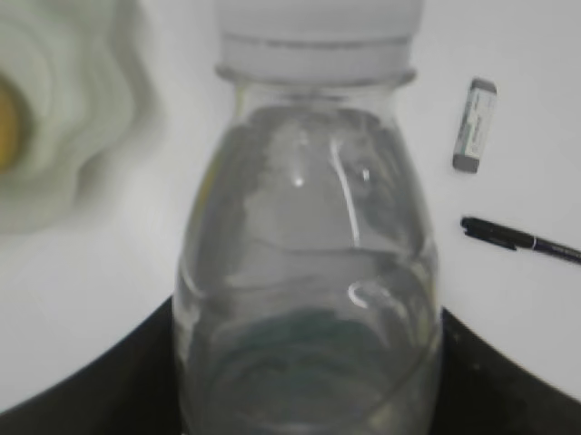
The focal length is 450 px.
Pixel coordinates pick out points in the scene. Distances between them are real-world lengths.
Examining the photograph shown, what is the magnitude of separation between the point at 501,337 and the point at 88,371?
1.004 feet

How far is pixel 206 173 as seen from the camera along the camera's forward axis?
0.987 ft

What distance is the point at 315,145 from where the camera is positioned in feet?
1.01

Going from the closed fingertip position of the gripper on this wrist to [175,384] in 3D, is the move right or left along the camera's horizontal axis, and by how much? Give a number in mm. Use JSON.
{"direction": "left", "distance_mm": 28}

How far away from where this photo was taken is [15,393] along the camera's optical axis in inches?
11.65

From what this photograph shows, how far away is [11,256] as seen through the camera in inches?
11.56

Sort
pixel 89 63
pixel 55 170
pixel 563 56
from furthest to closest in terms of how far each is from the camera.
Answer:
pixel 563 56
pixel 55 170
pixel 89 63

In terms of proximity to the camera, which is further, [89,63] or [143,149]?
[143,149]

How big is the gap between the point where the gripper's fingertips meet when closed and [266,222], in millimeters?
175

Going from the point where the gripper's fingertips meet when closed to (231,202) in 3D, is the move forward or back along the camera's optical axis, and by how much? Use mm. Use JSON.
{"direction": "forward", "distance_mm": 178}

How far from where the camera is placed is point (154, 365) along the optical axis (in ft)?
0.28

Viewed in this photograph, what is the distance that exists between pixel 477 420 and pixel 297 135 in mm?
250

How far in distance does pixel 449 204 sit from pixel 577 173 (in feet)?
0.30

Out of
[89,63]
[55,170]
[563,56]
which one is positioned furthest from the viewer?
[563,56]

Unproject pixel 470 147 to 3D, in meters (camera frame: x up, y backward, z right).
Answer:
(0.036, -0.297, 0.119)

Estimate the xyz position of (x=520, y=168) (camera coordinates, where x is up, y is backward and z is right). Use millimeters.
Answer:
(23, -312, 159)

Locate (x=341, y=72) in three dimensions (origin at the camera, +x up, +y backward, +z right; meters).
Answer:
(0.088, -0.305, 0.035)

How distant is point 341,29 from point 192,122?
0.12 m

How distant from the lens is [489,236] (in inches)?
12.01

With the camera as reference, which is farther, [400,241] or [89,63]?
[400,241]

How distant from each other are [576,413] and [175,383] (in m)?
0.07

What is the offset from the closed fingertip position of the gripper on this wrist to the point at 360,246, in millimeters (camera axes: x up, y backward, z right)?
(5, -177, 44)

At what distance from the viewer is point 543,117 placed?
1.022ft

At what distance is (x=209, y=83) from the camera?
297 millimetres

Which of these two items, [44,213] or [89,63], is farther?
[44,213]

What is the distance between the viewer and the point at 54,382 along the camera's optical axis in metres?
0.30

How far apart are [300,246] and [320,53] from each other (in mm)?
131
